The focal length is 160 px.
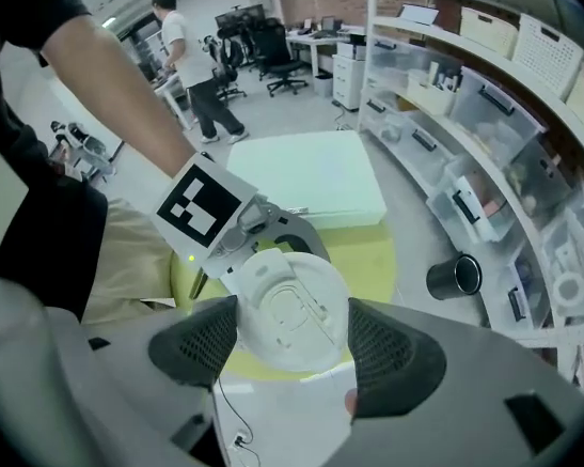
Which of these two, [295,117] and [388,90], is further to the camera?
[295,117]

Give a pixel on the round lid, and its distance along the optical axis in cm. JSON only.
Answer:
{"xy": [292, 321], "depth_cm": 9.6}

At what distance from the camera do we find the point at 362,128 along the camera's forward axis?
4.563 feet

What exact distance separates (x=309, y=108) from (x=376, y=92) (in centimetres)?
98.3

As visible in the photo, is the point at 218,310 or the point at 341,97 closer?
the point at 218,310

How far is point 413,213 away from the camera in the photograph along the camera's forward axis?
1.012 metres

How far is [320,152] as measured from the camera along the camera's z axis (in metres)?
0.334

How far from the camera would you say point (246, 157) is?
355 millimetres

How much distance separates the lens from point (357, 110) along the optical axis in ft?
5.293

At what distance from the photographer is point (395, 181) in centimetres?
113.9

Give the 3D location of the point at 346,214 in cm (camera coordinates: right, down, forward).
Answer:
(9.8, -3.4, 28.0)

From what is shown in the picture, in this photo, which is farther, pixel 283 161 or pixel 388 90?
pixel 388 90

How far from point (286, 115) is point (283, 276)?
2.286 m

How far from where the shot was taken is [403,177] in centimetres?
113.9

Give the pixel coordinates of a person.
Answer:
[192,60]

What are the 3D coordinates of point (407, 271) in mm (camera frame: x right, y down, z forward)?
(726, 252, 882)

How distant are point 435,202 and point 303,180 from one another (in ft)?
3.254

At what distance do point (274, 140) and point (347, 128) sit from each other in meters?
1.583

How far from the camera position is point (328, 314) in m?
0.098
